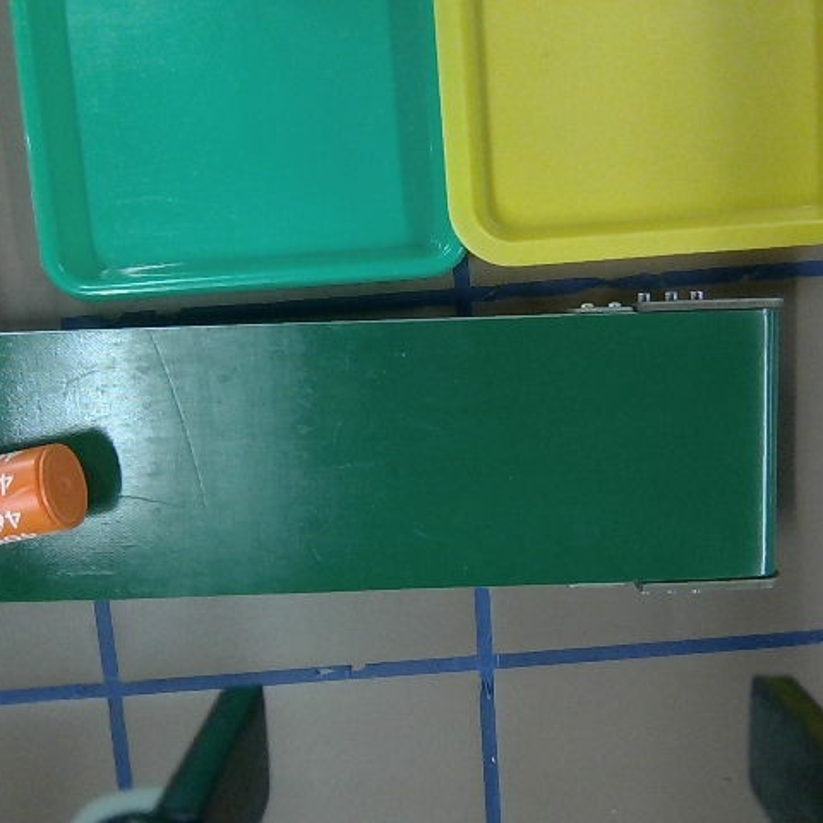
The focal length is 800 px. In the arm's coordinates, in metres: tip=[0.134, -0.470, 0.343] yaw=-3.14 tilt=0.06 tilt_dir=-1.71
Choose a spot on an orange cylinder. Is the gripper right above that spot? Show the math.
Orange cylinder: at (19, 496)
Spot straight below the gripper: (464, 488)
Gap right in the picture ≈ -0.228 m
Gap up in the picture ≈ 0.005 m
Picture right, in the arm's axes = (cos(yaw), sin(yaw)) = (cos(-3.14), sin(-3.14)) = (-1.000, -0.002)
Picture up, in the arm's axes = (-sin(yaw), cos(yaw)) = (0.002, -1.000)
Move = gap right · picture right + gap up · picture up = -0.228 · (-1.000, -0.002) + 0.005 · (0.002, -1.000) = (0.228, -0.005) m
Target = tip + move = (0.134, -0.470) + (0.228, -0.005) = (0.362, -0.475) m
Length of the move = √(0.228² + (-0.005)²) = 0.228 m
Lined up (within 0.02 m)? 0.228 ≥ 0.02, so no
